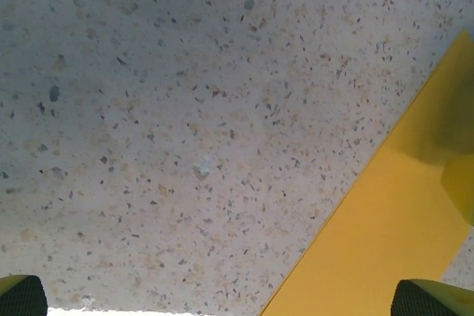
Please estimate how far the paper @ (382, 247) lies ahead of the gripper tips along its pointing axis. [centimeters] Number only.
9.1
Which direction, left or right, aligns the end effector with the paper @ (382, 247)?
right
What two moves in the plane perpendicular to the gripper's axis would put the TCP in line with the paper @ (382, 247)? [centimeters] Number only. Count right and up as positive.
9.1, -6.0
